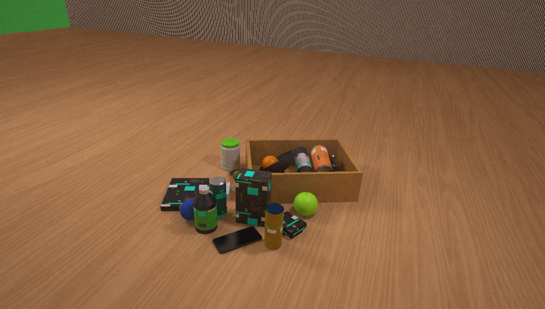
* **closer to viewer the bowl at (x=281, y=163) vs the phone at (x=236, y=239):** phone
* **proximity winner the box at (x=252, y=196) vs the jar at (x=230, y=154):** box
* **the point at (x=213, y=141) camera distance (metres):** 1.7
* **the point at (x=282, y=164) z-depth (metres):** 1.3
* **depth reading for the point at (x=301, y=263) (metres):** 1.0
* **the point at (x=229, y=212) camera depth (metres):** 1.2
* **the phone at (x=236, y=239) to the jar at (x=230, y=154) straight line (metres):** 0.4
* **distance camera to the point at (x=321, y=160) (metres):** 1.3
